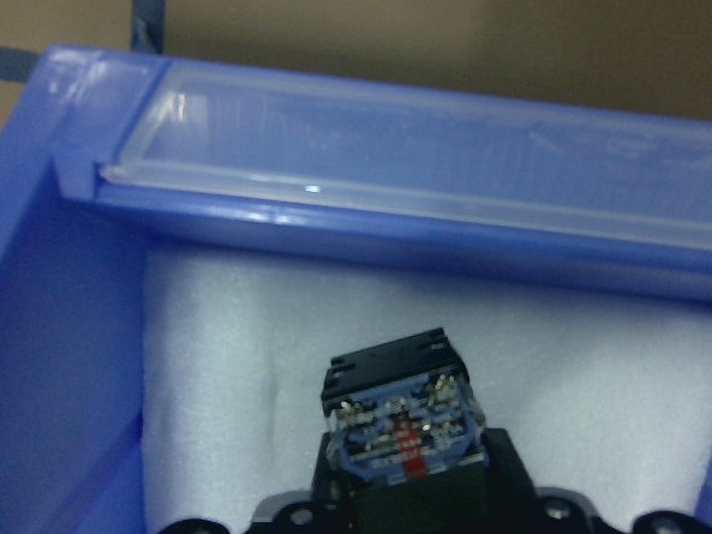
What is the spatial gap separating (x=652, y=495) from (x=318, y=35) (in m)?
0.174

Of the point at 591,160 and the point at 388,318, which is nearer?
the point at 591,160

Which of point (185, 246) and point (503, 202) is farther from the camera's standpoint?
point (185, 246)

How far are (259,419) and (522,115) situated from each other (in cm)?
11.2

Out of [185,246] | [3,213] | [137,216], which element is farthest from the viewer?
[185,246]

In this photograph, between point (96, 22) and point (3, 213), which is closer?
point (3, 213)

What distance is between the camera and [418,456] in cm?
13.6

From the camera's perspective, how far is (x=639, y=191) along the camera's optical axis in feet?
0.388

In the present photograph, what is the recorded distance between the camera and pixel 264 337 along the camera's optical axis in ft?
0.530

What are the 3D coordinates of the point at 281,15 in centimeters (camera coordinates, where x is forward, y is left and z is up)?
(16.7, 2.2, 7.6)

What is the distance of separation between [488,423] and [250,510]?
0.259ft

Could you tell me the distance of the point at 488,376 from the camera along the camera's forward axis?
0.533 ft

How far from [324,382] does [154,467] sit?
6.4 centimetres

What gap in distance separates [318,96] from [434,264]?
51 millimetres

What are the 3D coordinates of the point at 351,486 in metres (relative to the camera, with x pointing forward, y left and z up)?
(0.133, 0.001, -0.053)

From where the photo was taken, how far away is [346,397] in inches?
5.79

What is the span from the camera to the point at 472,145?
0.400 feet

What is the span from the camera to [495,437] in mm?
148

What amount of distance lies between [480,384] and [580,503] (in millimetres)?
51

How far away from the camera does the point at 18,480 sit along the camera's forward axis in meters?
0.115

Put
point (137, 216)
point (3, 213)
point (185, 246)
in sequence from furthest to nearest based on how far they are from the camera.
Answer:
point (185, 246)
point (137, 216)
point (3, 213)

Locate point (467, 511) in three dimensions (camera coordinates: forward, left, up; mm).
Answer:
(134, -27, -59)

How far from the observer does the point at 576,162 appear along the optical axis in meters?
0.121
